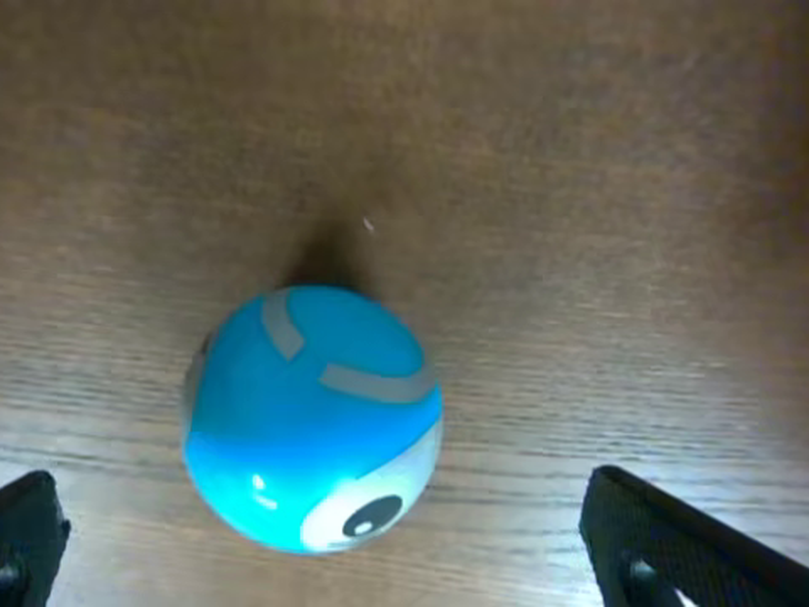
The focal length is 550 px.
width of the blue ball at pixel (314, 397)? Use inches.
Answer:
The blue ball at pixel (314, 397): about 2.1in.
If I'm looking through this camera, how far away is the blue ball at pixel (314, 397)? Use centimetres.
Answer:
Maybe 10.5cm.
